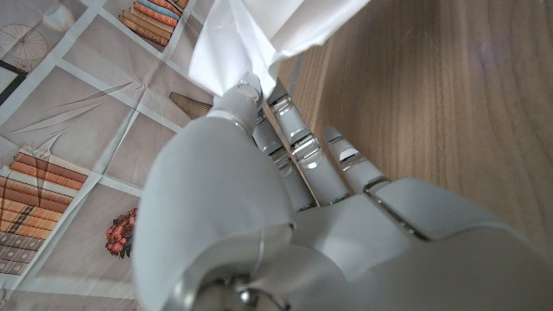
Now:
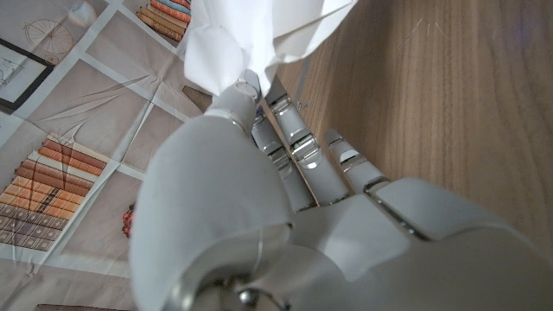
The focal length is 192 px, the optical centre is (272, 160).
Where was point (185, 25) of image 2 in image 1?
[171, 29]
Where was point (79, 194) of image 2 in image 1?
[56, 211]
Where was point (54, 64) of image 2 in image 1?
[27, 71]
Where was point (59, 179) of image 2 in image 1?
[33, 195]
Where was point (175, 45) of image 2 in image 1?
[161, 50]
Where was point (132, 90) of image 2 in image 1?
[115, 97]
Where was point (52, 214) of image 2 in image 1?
[25, 234]
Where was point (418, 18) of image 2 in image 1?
[407, 28]
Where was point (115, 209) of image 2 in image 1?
[97, 225]
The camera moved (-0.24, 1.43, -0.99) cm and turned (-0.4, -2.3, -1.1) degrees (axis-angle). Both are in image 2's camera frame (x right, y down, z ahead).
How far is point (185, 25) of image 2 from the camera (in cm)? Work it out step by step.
In image 1: (171, 29)
Lens distortion: small, but non-square pixels can throw off triangulation
Estimated depth ~ 56.8 cm
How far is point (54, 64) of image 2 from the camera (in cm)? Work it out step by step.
In image 1: (27, 71)
Lens distortion: small, but non-square pixels can throw off triangulation
Estimated depth ~ 39.2 cm
